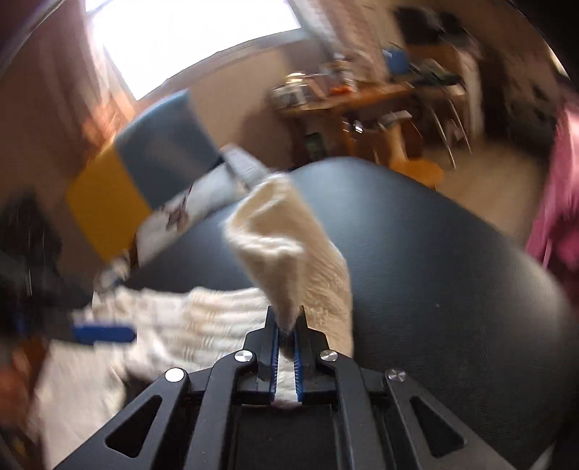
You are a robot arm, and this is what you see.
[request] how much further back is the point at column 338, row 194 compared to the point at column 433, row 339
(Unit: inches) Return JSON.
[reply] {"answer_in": 7}
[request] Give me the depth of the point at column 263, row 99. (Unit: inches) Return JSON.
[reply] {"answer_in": 39}
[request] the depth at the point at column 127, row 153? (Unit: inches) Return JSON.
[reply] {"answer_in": 27}
